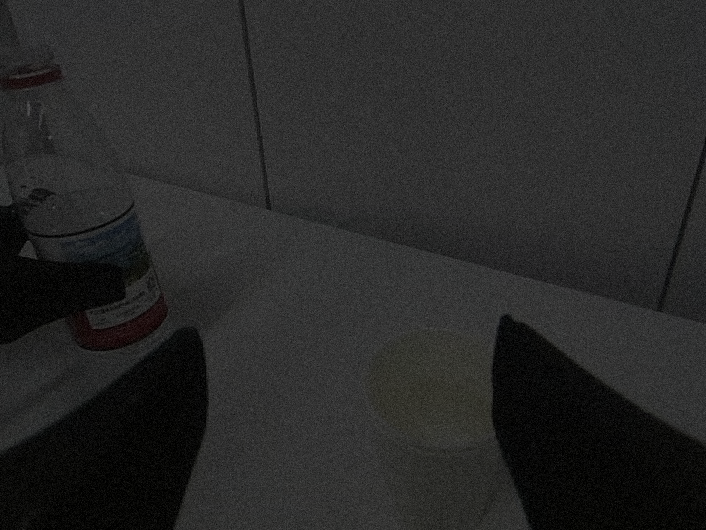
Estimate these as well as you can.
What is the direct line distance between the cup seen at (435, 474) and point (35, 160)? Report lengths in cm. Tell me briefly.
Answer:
approx 26.4 cm
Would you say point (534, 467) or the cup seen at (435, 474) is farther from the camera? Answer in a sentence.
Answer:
The cup seen at (435, 474), it's more distant.
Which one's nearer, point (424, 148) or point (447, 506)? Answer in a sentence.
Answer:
Point (447, 506) is closest.
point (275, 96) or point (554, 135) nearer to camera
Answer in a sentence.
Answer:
Point (554, 135) is the nearer one.
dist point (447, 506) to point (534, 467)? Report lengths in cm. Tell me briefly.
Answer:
Estimated: 18.6 cm.
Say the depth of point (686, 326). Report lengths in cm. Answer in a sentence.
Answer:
The camera is 41.0 cm from point (686, 326).
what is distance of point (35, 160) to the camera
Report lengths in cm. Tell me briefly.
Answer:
Around 29.9 cm.
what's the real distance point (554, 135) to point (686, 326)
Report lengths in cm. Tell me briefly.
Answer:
About 17.6 cm.
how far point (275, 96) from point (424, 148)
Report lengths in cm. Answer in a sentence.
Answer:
They're about 16.4 cm apart.
